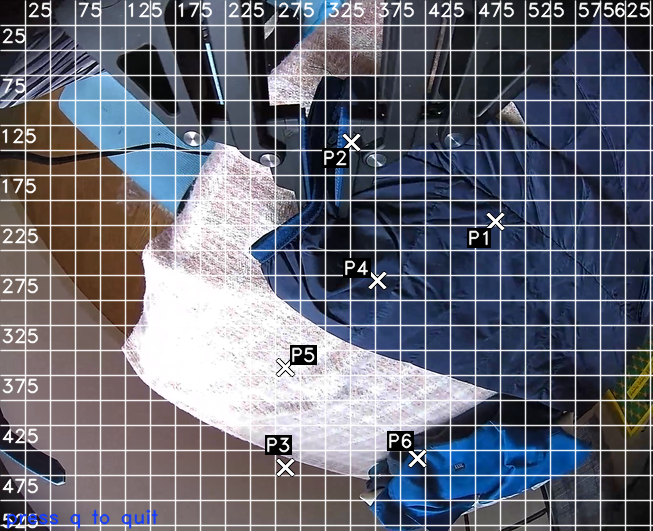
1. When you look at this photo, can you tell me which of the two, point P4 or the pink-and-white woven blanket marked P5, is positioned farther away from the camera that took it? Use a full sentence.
When point P4 and the pink-and-white woven blanket marked P5 are compared by camera distance, the farther is the pink-and-white woven blanket marked P5.
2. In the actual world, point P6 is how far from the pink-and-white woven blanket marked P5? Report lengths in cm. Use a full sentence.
In the real scene, point P6 and the pink-and-white woven blanket marked P5 are separated by 21.2 cm, point to point.
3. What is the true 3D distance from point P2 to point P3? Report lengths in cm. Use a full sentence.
The actual distance between point P2 and point P3 is close to 103.0 cm.
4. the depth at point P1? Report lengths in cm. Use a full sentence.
Point P1 lies at roughly 11.4 cm from the camera.
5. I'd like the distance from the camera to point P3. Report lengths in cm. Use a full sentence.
Point P3 sits 72.9 cm from the camera.
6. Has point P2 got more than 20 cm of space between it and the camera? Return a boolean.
False
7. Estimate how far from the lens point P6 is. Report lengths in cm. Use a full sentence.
The estimated depth of point P6 from the camera is 23.3 cm.
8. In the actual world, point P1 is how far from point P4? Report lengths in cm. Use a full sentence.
The 3D distance between point P1 and point P4 comes to 7.6 cm.
